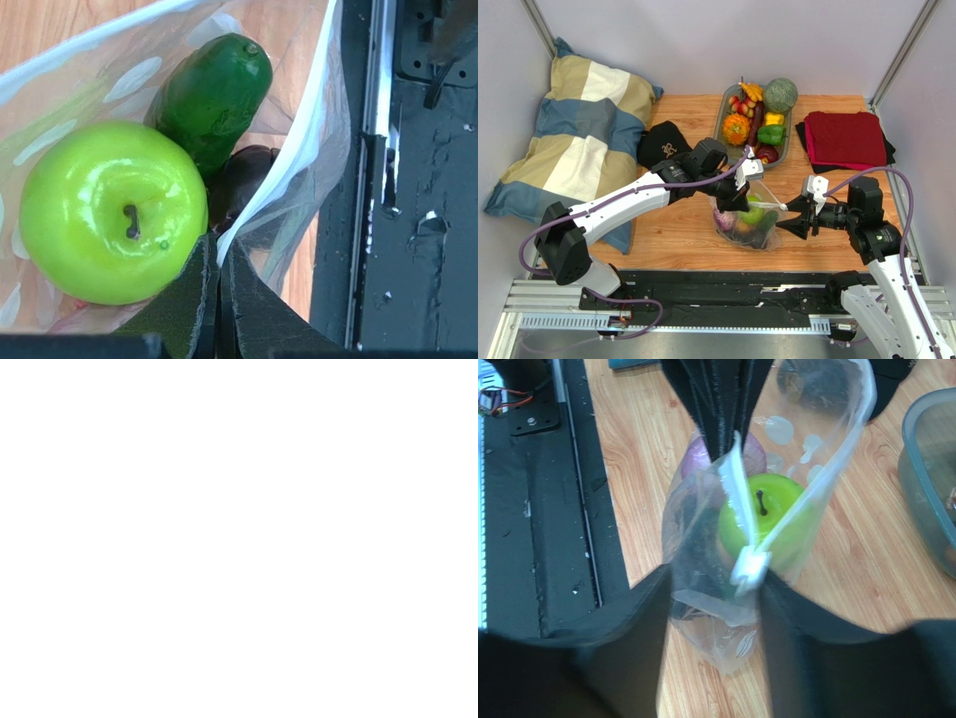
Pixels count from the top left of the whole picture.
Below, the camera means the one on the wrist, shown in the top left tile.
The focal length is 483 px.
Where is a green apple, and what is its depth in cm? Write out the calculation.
Location: (113, 210)
Opposite edges: (59, 288), (164, 136)
Size in pixels = √((164 − 59)² + (288 − 136)²) = 185 px
Real size ≈ 7.0 cm
Depth = focal length × real size / size in pixels = 483 × 7.0 / 185 = 18.3 cm
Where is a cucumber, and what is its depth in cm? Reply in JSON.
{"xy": [215, 97], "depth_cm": 17.0}
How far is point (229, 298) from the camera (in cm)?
9.5
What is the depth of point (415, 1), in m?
0.38
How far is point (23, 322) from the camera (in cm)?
30.1
